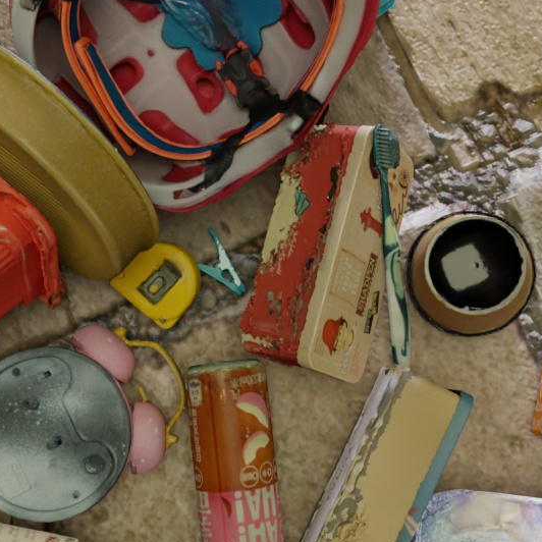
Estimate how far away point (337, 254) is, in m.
0.614
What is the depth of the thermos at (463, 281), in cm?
63.3
